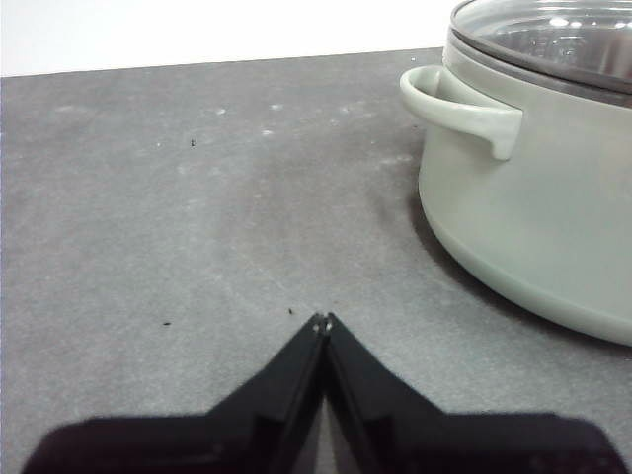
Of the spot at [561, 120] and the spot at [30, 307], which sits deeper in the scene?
spot at [30, 307]
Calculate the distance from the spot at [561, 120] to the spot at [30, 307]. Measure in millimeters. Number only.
306
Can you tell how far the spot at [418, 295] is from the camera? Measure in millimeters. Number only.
278
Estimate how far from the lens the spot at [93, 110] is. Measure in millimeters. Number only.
534
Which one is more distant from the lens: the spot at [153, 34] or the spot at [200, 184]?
spot at [153, 34]
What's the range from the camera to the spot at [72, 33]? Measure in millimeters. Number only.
636
